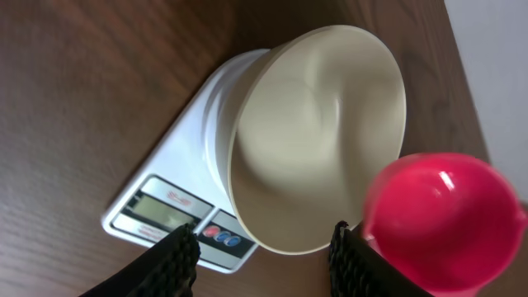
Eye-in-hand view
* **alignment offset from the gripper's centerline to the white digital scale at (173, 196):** 8 centimeters left / 6 centimeters down
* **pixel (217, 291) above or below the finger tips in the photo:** below
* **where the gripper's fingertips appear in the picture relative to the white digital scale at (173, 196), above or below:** below
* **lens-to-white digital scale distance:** 23 centimeters
